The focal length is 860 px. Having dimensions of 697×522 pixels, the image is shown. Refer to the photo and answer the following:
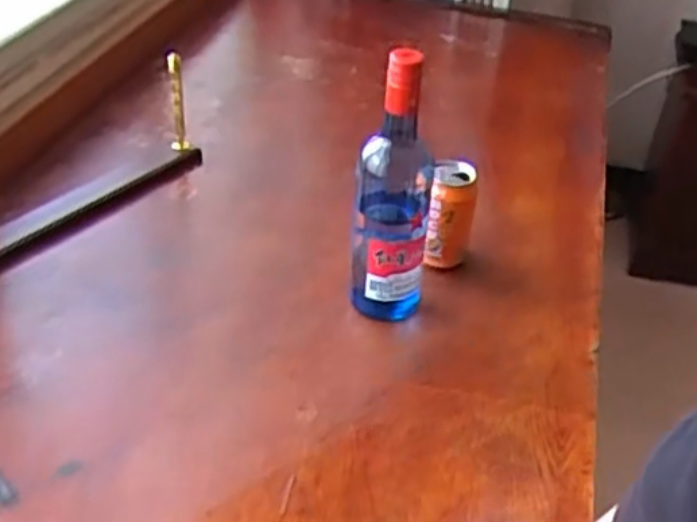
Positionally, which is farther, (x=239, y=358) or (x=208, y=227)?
(x=208, y=227)

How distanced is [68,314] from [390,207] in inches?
14.04

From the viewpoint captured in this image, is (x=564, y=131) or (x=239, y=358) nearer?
(x=239, y=358)

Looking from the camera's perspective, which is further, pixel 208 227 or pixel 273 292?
pixel 208 227

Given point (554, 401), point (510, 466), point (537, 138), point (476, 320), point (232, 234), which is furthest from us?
point (537, 138)

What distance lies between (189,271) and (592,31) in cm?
104.0

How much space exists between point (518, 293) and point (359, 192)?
0.23 m

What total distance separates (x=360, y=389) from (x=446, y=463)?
121 mm

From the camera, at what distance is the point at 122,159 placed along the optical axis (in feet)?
3.94

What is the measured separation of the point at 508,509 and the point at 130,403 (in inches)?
14.32

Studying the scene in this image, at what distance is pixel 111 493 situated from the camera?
0.72 meters

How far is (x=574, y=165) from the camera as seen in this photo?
120.6 cm

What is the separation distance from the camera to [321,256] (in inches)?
40.39

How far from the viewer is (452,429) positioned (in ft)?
2.59

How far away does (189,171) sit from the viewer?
1149mm

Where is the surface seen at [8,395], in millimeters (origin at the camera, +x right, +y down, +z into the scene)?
(-317, 127, 822)

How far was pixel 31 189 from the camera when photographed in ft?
3.86

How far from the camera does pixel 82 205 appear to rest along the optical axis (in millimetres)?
1097

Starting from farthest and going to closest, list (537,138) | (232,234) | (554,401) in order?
(537,138) > (232,234) > (554,401)

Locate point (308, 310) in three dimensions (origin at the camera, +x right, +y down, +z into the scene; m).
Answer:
(-0.043, 0.054, 0.928)

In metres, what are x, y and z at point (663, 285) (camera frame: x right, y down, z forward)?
(0.864, 0.066, 2.293)

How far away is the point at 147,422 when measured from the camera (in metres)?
0.80

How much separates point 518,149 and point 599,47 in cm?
45.7
